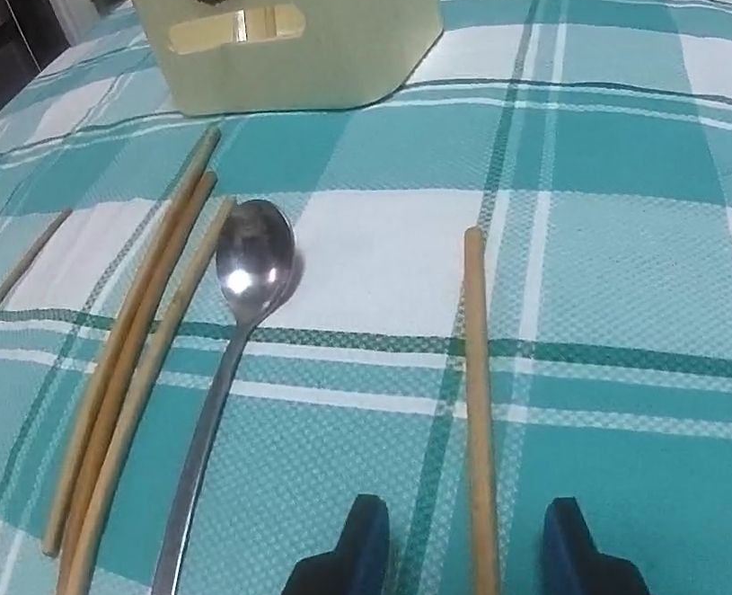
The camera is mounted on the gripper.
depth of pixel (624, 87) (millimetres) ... 254
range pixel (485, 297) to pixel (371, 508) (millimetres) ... 91
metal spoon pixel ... (243, 300)
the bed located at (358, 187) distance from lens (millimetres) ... Not in frame
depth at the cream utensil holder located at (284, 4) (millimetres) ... 249
